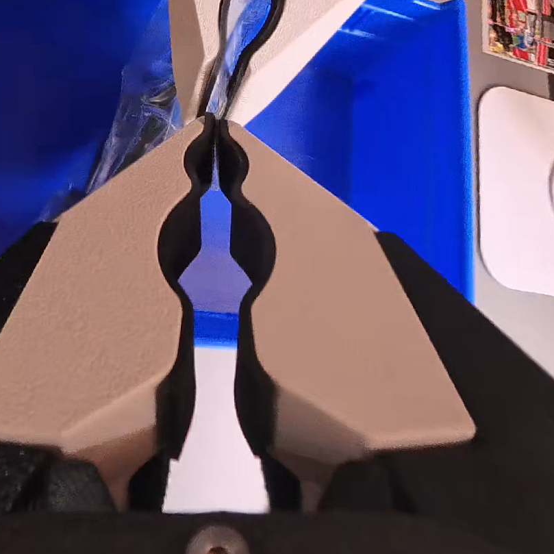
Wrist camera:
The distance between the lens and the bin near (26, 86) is three hundred seven millimetres.
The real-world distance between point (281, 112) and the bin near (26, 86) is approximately one hundred seventy-two millimetres.
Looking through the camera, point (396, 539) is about fifty-eight millimetres away.
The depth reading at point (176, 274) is one hundred one millimetres.
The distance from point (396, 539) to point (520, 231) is four hundred forty-eight millimetres.
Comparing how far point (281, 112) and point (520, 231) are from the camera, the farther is point (520, 231).
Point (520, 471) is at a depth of sixty-nine millimetres.
